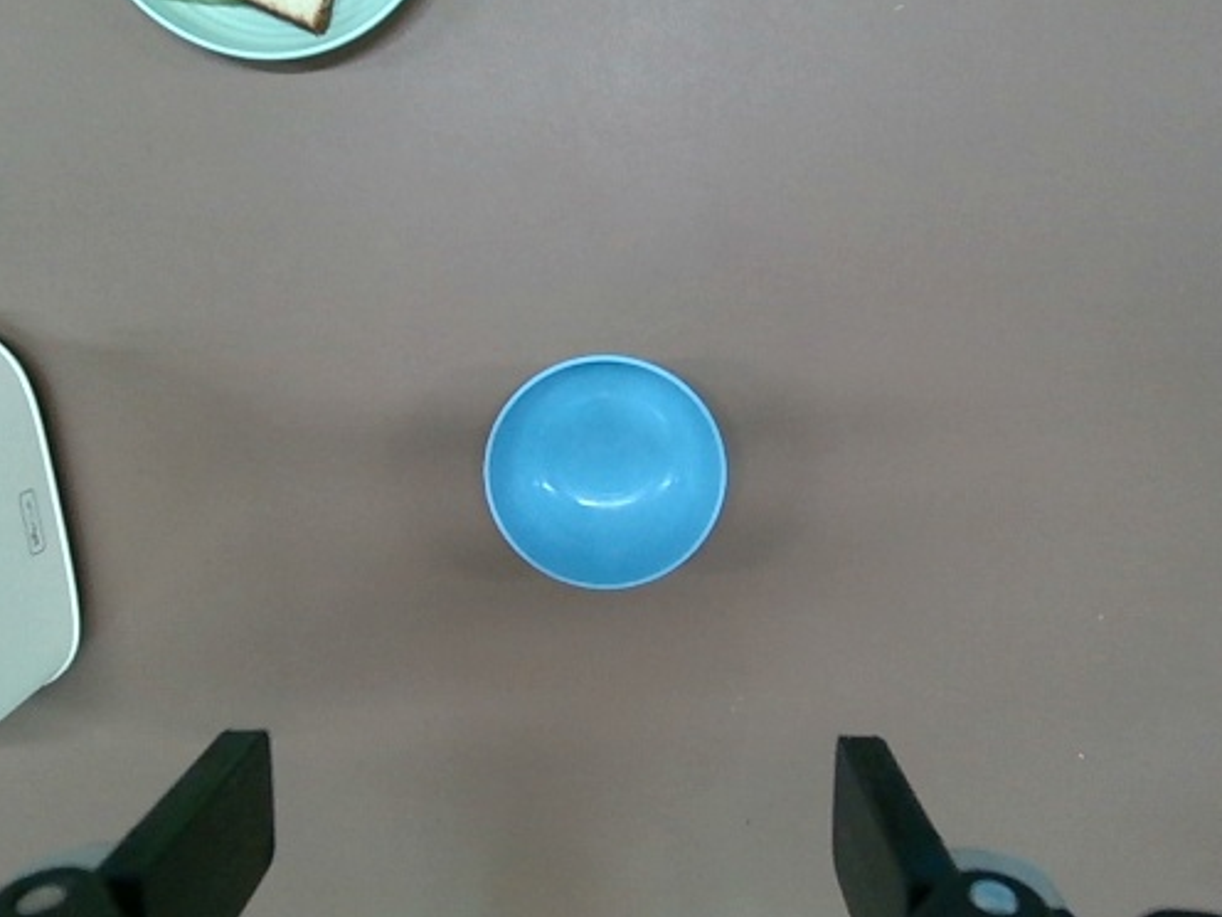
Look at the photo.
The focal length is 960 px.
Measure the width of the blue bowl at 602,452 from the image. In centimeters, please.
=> To fit around the blue bowl at 602,452, the fingers should spread 13.8 cm.
